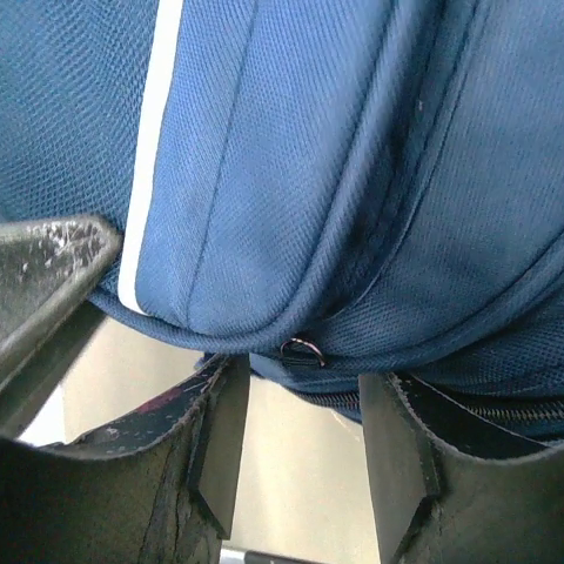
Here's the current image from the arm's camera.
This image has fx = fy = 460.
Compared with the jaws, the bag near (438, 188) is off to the right.
